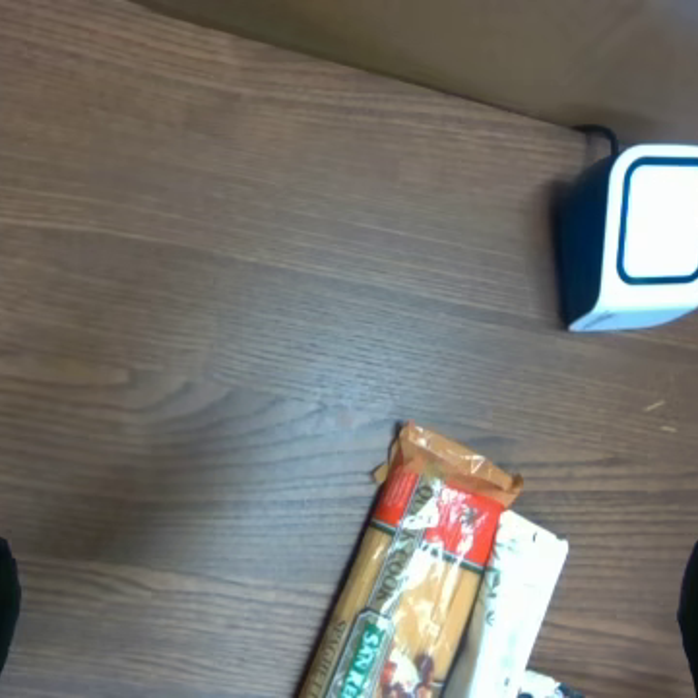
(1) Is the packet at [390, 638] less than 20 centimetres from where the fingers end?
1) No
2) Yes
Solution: 1
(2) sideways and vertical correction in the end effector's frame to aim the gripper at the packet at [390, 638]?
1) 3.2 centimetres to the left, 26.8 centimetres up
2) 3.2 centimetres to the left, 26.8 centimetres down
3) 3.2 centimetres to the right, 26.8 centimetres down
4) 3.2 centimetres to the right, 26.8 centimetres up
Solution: 3
